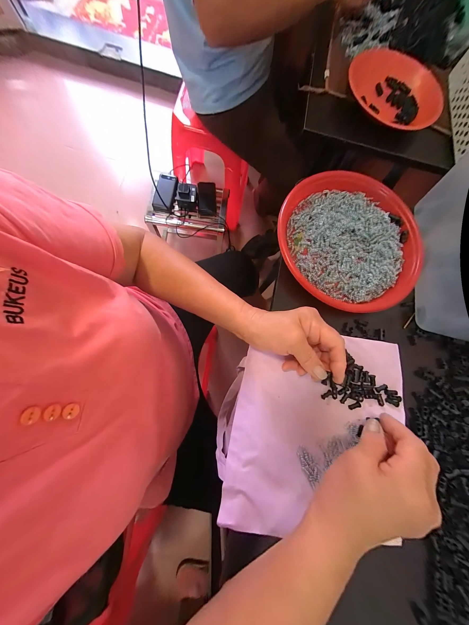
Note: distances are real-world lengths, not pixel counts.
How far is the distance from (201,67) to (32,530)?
916 millimetres

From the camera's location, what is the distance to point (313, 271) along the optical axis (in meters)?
0.317

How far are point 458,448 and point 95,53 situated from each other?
227.3 centimetres

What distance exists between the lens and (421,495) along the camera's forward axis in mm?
156

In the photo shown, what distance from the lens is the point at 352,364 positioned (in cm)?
29.6

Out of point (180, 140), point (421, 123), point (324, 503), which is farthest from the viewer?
point (180, 140)

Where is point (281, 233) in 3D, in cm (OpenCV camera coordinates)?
(7.4, -12.5, 31.4)

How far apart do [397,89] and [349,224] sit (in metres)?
0.364

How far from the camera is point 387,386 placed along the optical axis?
0.292 m

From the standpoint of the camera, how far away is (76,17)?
121.1 centimetres

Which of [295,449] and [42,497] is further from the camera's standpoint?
[295,449]

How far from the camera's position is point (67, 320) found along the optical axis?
6.70 inches

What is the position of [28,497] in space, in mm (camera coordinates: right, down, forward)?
(-142, 128, 138)

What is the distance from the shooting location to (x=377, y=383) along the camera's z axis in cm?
29.3

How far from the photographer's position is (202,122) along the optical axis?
2.181 ft

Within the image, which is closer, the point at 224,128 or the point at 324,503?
the point at 324,503

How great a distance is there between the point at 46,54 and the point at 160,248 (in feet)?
6.465

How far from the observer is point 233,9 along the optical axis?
0.389 meters

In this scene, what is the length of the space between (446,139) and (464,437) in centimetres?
56.6

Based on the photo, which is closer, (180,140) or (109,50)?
(180,140)

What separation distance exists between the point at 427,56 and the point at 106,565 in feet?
4.478

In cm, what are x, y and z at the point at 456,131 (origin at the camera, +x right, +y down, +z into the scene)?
(45.2, -36.9, 40.6)

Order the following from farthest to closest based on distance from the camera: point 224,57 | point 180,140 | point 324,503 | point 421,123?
1. point 180,140
2. point 224,57
3. point 421,123
4. point 324,503
